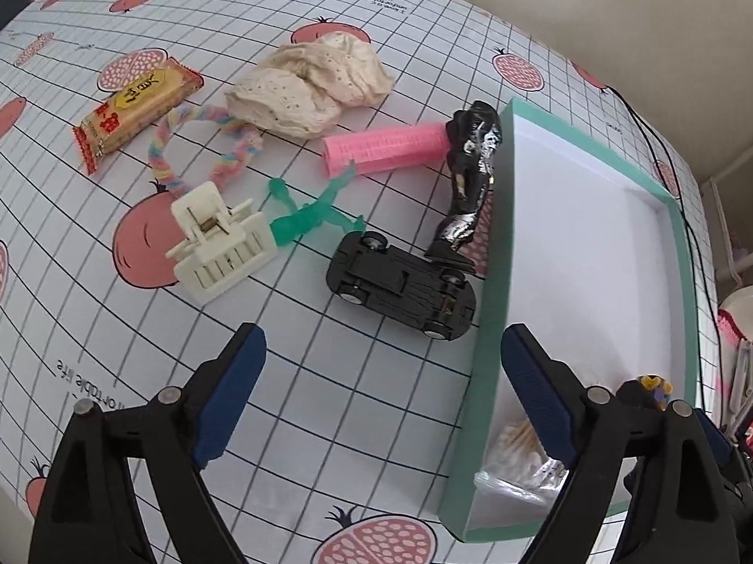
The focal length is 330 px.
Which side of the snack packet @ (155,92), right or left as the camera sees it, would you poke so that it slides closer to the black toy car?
left
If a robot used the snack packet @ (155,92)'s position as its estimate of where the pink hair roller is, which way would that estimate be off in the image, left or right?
left
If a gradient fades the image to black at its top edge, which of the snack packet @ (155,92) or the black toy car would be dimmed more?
the snack packet
